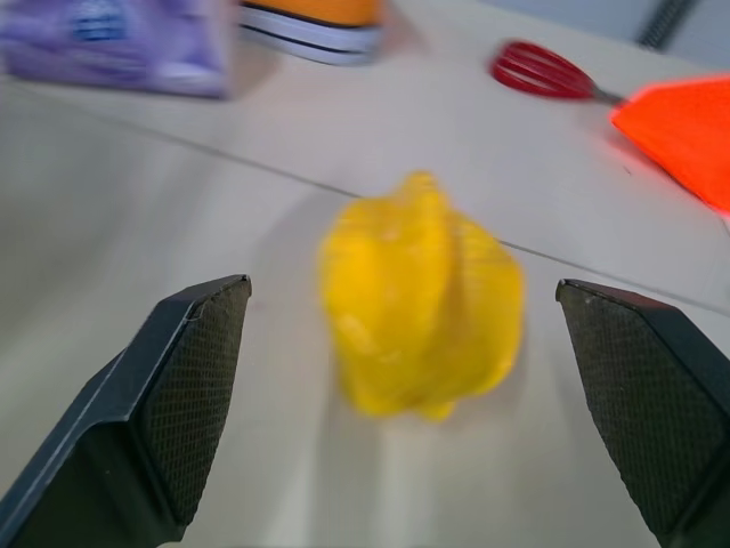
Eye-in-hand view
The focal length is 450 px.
Can you tell me which is farther away, the lilac packet at pixel <127, 46> or the point at <405, 242>?
The lilac packet at pixel <127, 46>.
camera distance: the point at <581, 336> less than the orange cloth cone at pixel <679, 131>? Answer yes or no.
Yes.
Where along the depth axis is the point at <127, 378>, counting from the camera?
6.2 cm.
Need to know if the point at <653, 363> is further from the camera than the point at <323, 179>. Answer yes or no.
No.
The orange cloth cone at pixel <679, 131> to the lilac packet at pixel <127, 46>, how far?
34.5 cm.
Please report the distance between the lens and the point at <208, 46>.
24.4 cm.
Estimate the true distance between the point at <323, 179> and the point at <694, 388>.
19.5 cm.
